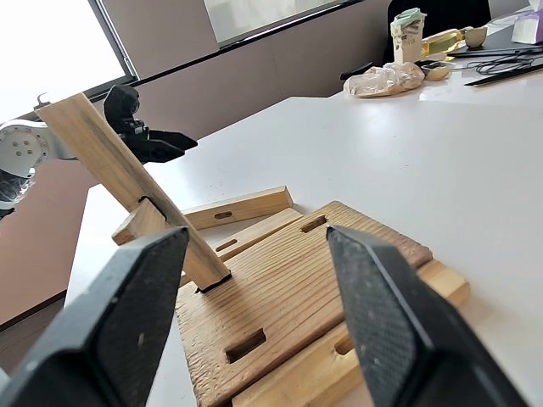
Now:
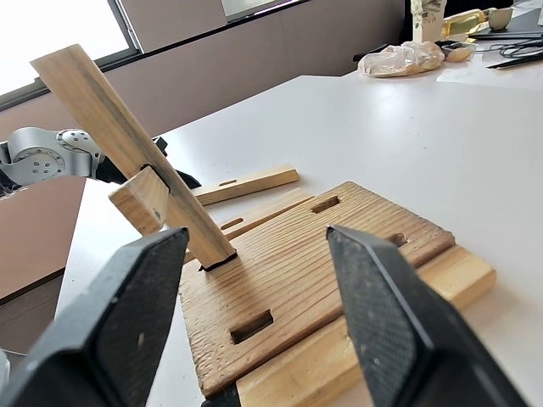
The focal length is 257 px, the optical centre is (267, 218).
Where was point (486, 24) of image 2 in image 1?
[463, 42]
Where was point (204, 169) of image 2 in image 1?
[199, 190]
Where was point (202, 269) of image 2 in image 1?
[198, 291]
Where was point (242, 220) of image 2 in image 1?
[236, 241]
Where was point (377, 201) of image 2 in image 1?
[361, 219]
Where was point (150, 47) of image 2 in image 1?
[146, 74]
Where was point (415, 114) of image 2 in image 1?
[397, 133]
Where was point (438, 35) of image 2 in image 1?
[418, 55]
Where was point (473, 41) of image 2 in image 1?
[452, 59]
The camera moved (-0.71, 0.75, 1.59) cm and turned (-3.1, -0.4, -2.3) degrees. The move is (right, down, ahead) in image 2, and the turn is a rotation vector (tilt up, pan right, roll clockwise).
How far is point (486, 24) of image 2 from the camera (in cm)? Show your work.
Same point in image 1: (463, 42)
Lens distortion: small
Without the rotation = (463, 42) rotated by (3.1, 0.4, 2.3) degrees = (481, 28)
Parallax in x = 481 - 486 = -5 px, too small to triangulate
Depth: about 69.3 cm
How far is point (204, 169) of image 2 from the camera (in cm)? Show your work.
Same point in image 1: (199, 190)
Lens distortion: small
Without the rotation = (199, 190) rotated by (3.1, 0.4, 2.3) degrees = (202, 173)
Parallax in y = 173 - 169 = 4 px, too small to triangulate
Depth: about 50.4 cm
